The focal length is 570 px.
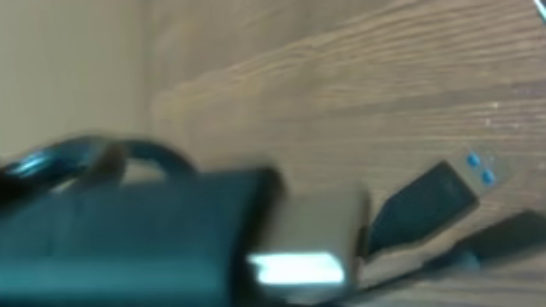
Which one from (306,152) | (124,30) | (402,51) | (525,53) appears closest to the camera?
(525,53)

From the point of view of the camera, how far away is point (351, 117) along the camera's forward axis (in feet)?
1.60

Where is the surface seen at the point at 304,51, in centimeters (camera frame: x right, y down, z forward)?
(2.7, -9.5, 55.2)

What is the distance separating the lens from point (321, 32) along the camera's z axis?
0.53 metres

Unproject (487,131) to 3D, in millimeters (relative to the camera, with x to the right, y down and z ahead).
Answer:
(130, -12, 371)

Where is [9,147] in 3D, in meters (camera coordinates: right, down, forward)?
(-0.412, -0.011, 0.844)

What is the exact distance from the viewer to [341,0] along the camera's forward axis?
19.90 inches

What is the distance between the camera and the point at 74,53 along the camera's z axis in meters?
0.89

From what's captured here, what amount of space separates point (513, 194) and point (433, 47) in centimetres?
11.8

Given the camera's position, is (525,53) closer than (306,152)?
Yes

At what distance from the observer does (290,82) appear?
57.2cm

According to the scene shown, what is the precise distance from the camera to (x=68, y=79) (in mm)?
890

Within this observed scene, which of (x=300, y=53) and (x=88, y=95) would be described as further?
(x=88, y=95)

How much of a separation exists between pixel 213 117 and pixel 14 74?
1.155 feet

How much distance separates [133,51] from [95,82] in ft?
0.28

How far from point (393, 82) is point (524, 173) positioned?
12.9cm

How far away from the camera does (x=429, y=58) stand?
1.362 ft

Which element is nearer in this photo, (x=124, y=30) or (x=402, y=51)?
(x=402, y=51)

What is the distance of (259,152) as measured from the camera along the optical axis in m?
0.62

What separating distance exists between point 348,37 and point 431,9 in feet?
0.30

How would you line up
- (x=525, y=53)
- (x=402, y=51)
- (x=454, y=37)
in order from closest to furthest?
(x=525, y=53) → (x=454, y=37) → (x=402, y=51)

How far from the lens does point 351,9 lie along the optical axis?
0.49 meters

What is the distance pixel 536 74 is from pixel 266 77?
0.31m
